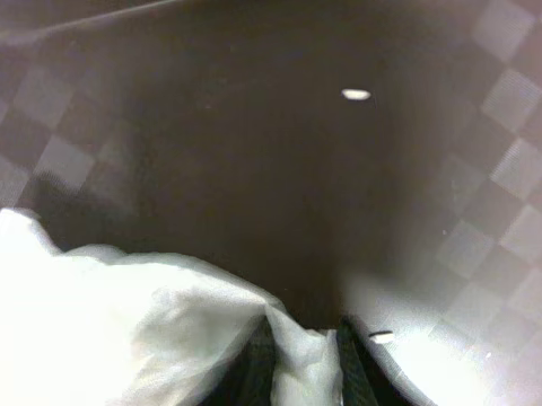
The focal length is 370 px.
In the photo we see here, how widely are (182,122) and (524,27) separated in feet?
0.288

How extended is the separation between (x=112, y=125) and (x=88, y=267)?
0.121ft

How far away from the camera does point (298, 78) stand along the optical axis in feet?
0.297

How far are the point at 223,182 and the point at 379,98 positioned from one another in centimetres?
4.5

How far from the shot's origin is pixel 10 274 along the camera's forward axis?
3.95 inches

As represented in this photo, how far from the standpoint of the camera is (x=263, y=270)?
98 mm

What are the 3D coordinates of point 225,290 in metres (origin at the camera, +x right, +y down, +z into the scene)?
(-0.012, 0.023, 0.098)

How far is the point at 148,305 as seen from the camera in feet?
0.317

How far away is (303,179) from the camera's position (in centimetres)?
9.4

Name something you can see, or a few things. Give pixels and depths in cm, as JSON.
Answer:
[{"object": "white crumpled napkin", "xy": [112, 316], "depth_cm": 9.7}]

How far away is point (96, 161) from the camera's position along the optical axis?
0.098m

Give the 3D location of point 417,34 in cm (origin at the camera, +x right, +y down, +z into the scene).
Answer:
(3.6, -4.1, 8.6)

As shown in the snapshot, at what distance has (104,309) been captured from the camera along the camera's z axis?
0.097 meters

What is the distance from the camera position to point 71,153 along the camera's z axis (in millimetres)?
99
